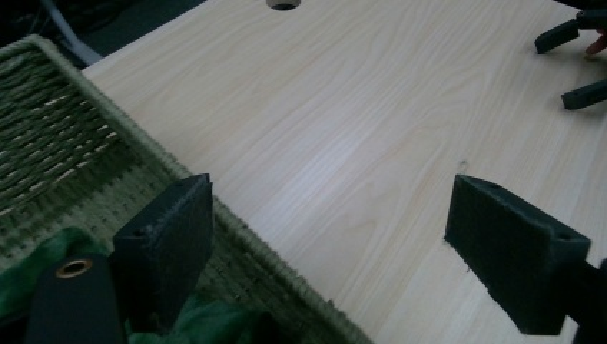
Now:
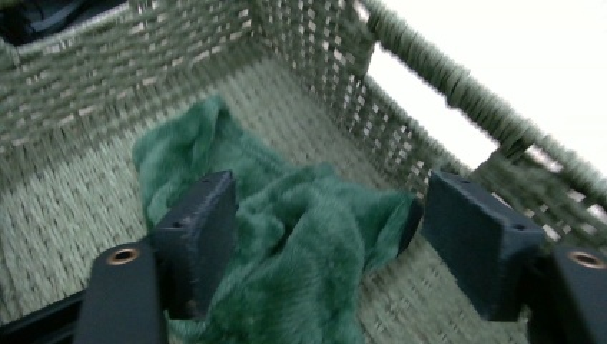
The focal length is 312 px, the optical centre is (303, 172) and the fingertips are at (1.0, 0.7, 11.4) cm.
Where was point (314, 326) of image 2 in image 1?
out of view
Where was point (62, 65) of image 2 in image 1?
out of view
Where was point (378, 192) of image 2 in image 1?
[229, 312]
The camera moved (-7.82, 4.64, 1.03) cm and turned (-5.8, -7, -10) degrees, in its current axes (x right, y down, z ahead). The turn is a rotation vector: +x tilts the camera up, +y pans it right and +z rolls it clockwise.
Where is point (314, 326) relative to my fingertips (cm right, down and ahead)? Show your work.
In image 1: out of view, so can't triangulate
Estimated depth ≈ 14.8 cm
Right of the camera = (x - centre x) × depth / focal length = (314 - 303) × 14.8 / 312 = 0.5 cm
Down from the camera = (y - centre y) × depth / focal length = (326 - 172) × 14.8 / 312 = 7.3 cm
From the fingertips = (right, down, depth) - fingertips = (0.5, 7.3, 14.8) - (1.0, 0.7, 11.4) = (-0.5, 6.6, 3.4) cm
Between the fingers? no
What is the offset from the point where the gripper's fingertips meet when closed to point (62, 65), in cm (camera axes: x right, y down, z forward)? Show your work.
In image 1: out of view, so can't triangulate
Estimated depth ≈ 22.6 cm
Right of the camera ≈ -17.7 cm
Down from the camera ≈ -7.8 cm
From the fingertips = (right, down, depth) - fingertips = (-17.7, -7.8, 22.6) - (1.0, 0.7, 11.4) = (-18.7, -8.5, 11.2) cm
Between the fingers? no
